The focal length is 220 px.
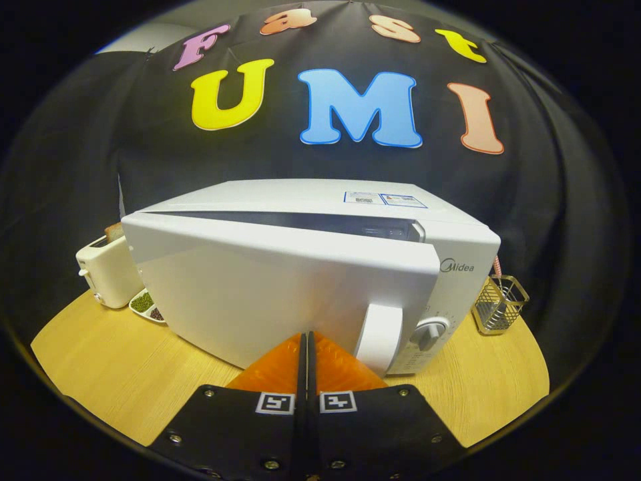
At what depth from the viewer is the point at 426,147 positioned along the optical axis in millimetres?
513

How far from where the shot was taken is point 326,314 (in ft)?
0.431

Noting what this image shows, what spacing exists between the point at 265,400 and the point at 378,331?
0.071 meters

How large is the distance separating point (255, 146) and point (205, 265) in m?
0.565

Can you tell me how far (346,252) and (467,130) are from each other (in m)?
0.662

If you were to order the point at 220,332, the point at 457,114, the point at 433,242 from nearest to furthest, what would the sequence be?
the point at 433,242 < the point at 220,332 < the point at 457,114

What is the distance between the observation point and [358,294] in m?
0.118

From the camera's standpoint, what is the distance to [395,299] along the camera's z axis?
0.114 meters

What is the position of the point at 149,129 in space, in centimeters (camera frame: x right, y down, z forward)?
(-65.6, -51.4, 54.6)

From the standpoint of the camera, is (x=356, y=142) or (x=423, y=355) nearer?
(x=423, y=355)

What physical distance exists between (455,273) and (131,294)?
0.610 metres

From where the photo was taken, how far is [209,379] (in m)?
0.219

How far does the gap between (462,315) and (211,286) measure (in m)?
0.228

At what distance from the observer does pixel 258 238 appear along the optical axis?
0.412ft

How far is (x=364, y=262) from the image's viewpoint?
10.9 centimetres

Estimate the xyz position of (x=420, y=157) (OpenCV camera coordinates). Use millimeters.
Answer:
(285, -268, 532)

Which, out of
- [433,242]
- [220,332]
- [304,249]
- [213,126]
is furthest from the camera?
[213,126]

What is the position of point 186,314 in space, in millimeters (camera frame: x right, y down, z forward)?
(-156, 99, 207)

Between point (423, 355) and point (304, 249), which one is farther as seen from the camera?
point (423, 355)

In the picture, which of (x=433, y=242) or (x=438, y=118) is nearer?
(x=433, y=242)

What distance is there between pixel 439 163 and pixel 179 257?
0.646 metres

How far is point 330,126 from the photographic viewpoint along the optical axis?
53.7 centimetres

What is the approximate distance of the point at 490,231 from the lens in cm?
14.3
